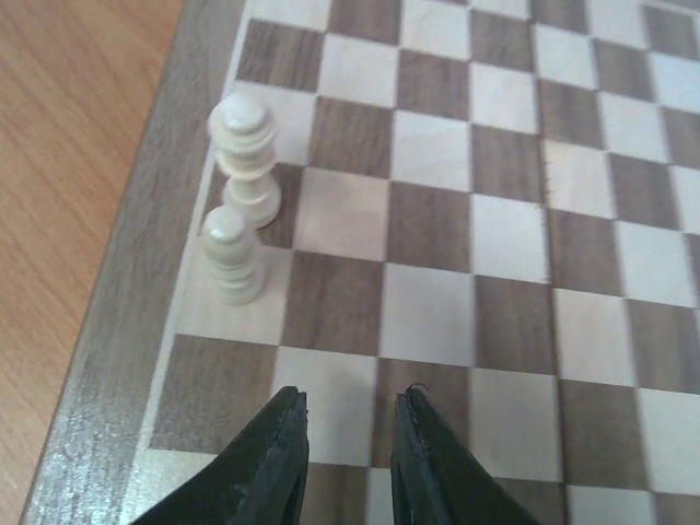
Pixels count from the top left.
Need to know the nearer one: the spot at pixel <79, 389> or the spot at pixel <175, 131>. The spot at pixel <79, 389> is the nearer one.
